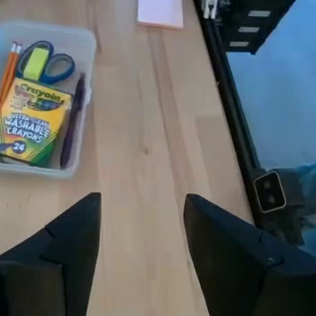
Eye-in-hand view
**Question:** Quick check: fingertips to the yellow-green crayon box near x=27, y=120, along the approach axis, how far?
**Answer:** 234 mm from the fingertips.

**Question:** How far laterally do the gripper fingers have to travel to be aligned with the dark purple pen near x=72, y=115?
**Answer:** For the dark purple pen near x=72, y=115: 68 mm to the left.

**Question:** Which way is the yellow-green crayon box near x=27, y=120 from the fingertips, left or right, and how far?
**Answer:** 115 mm to the left, approximately.

